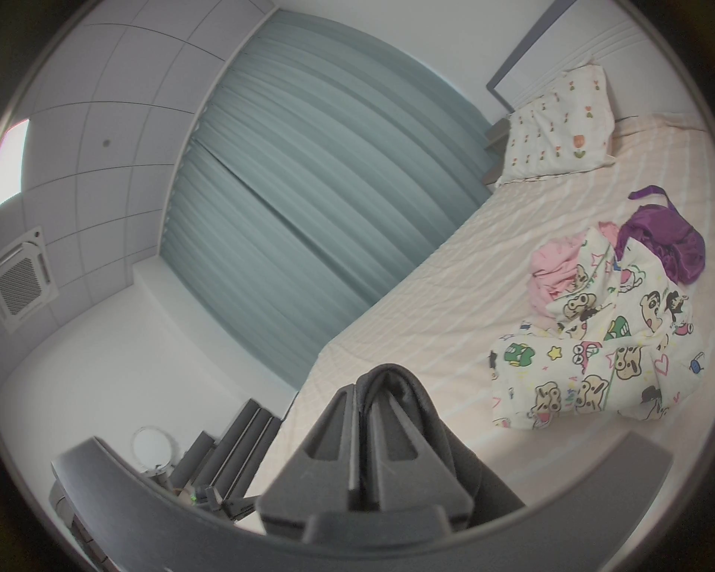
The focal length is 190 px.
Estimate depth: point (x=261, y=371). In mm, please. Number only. 2204
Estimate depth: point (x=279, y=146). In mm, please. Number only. 1256
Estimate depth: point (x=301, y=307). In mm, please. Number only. 1784
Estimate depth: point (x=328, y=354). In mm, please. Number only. 1261
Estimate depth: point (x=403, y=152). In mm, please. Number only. 1130
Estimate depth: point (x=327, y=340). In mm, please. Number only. 1887
